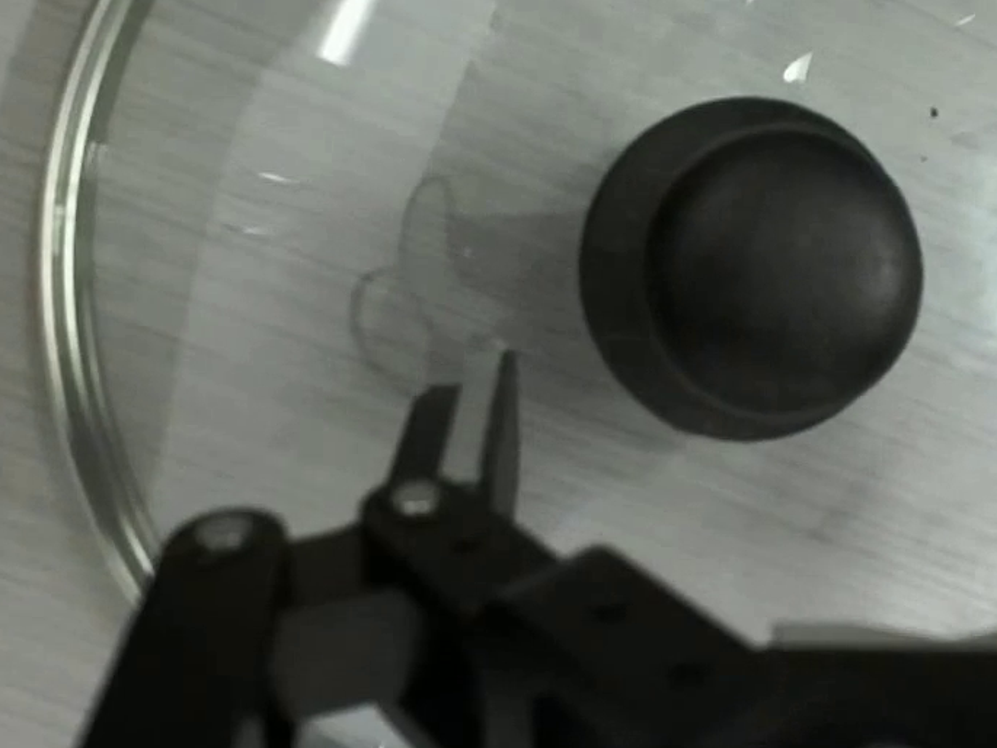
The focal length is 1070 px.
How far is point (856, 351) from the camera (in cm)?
17.1
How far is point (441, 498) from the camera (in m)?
0.12
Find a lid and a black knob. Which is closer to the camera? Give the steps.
Lid: at (677, 66), depth: about 22.8 cm
Black knob: at (748, 265), depth: about 17.0 cm
Depths: 17.0 < 22.8
Closer: black knob
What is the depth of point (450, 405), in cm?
14.2
